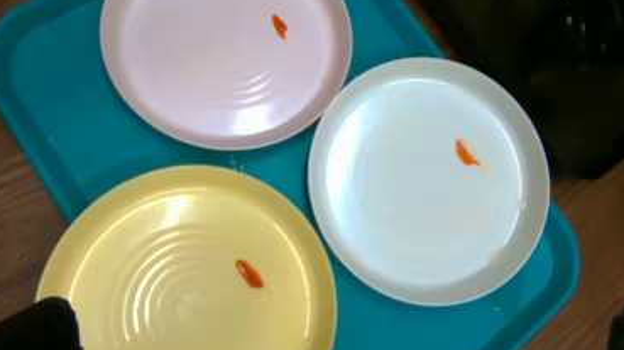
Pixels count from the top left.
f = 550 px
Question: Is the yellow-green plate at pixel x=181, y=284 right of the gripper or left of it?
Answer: Pretty sure it's left.

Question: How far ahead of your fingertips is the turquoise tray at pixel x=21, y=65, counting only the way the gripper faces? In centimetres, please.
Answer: Roughly 30.2 cm ahead of the tips.

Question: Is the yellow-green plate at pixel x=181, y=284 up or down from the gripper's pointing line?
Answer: The gripper should go down.

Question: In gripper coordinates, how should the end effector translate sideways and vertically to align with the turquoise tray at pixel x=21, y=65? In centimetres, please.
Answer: It's 23.1 cm left and 5.6 cm down.

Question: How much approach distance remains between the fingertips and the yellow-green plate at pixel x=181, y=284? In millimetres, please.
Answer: Roughly 213 mm.

